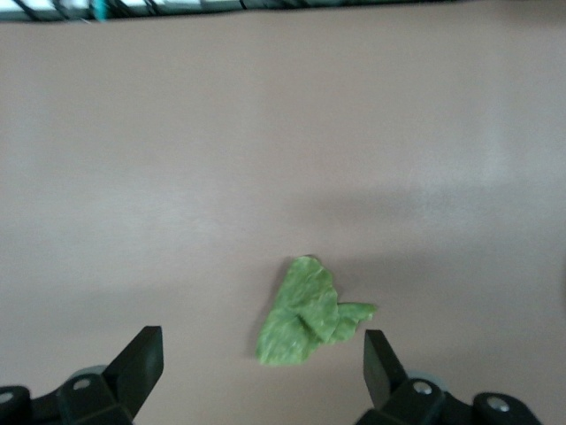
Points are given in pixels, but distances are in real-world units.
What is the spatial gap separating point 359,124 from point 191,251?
8.77 inches

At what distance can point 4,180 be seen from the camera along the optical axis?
35.3 centimetres

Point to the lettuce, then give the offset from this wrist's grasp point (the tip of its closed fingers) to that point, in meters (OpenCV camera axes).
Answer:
(309, 314), offset (0.035, 0.036, 0.178)

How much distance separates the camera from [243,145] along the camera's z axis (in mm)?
361

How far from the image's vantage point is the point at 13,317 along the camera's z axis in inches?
13.91

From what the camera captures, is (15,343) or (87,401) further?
(15,343)

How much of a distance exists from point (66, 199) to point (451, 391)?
45.7cm

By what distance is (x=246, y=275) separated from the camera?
36.1 cm

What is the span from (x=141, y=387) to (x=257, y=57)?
329 millimetres

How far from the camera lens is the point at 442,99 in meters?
0.367

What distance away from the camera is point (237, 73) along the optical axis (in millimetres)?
360

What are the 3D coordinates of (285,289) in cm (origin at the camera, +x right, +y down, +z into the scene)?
(-0.1, 7.4, 35.1)

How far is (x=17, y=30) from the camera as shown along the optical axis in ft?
1.160

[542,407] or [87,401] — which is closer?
[87,401]

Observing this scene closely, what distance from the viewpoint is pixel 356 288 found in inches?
14.34

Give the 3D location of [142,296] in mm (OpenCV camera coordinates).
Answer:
(-150, 84, 357)

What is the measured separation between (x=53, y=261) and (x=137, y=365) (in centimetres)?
29.5
